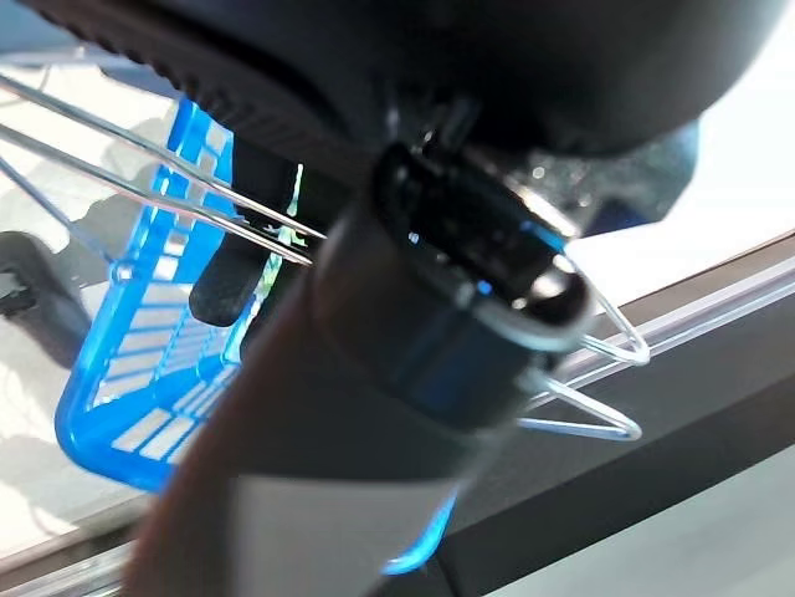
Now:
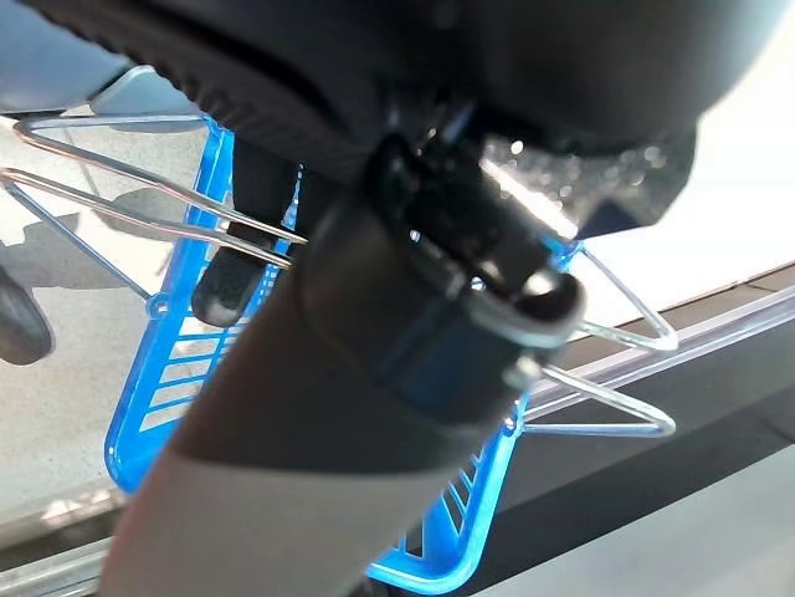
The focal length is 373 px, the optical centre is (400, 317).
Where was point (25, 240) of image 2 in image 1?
[72, 244]
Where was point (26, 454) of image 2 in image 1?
hidden
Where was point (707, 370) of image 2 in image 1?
[772, 321]
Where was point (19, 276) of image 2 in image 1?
[69, 279]
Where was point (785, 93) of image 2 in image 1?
out of view
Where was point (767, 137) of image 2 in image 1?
out of view
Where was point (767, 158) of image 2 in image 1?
out of view
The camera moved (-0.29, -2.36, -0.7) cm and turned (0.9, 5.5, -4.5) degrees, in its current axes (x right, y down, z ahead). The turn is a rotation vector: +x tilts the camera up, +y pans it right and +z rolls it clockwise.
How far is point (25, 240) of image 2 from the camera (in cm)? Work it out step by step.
Same point in image 1: (72, 244)
Lens distortion: small
With the camera's turn undone = (72, 244) rotated by (-0.9, -5.5, 4.5) degrees = (11, 214)
Disparity in y = 214 − 240 = -26 px
Pixels from centre = 214 − 317 = -103 px
Depth = (focal length × move down − pixels from centre × move ahead) ÷ disparity = (373 × (-2.36) − (-103) × (-0.7)) ÷ (-26) = (-880.28 − 72.1) ÷ (-26) = -952.38 ÷ (-26) = 36.6 cm
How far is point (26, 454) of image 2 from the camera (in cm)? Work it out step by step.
Same point in image 1: hidden, so can't triangulate
Depth ≈ 43.3 cm
